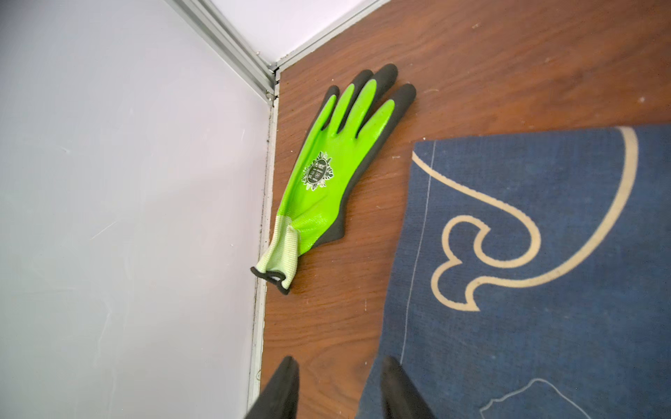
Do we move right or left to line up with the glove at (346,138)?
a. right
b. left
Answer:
a
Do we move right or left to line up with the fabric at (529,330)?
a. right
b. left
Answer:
a
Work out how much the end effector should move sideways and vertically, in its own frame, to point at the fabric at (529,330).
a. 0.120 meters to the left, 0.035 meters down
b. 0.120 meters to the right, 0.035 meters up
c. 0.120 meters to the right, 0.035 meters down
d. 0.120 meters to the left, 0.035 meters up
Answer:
c
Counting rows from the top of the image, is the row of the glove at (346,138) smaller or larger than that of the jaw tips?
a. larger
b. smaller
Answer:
b
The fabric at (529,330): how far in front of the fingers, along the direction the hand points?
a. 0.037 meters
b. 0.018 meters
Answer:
a
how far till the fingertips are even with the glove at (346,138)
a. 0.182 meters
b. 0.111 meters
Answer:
a
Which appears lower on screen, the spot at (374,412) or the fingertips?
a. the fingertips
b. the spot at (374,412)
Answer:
b
